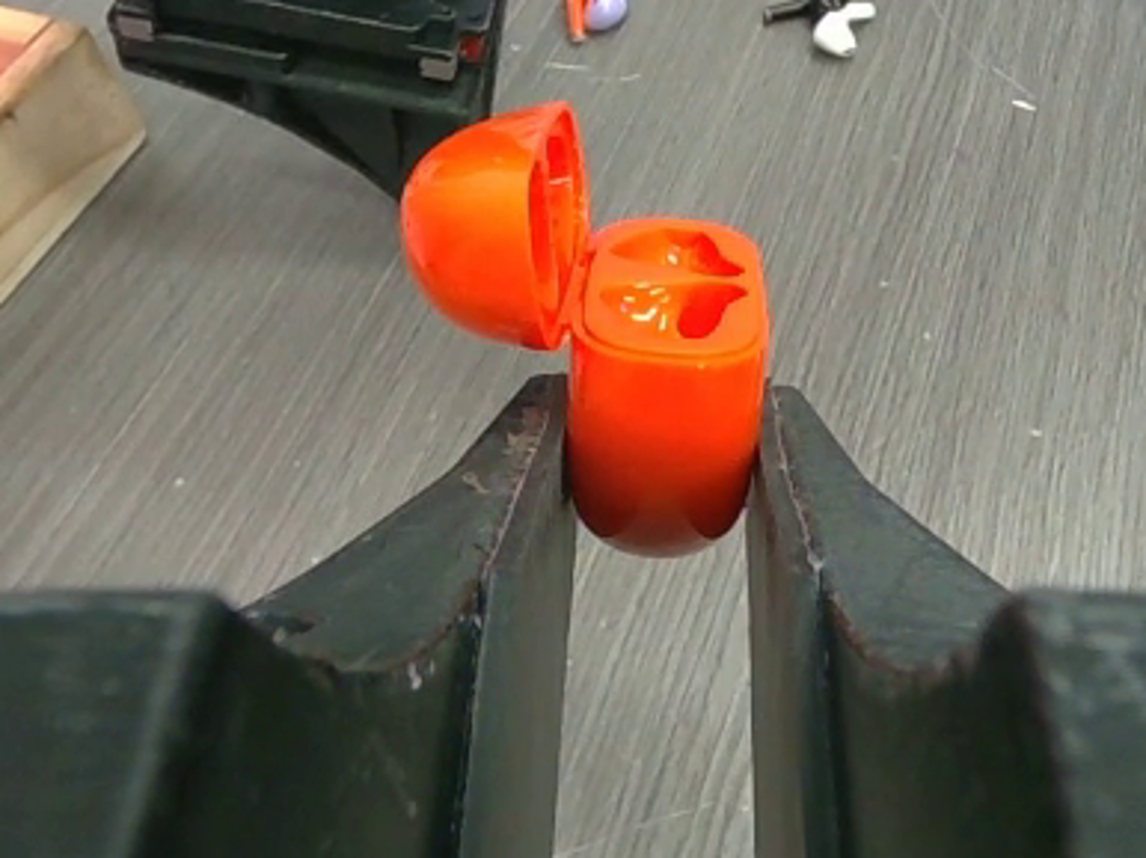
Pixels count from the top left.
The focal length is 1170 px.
Estimate the lid at (500, 194)'s real width, not how big it looks in the image.
about 2.1 centimeters
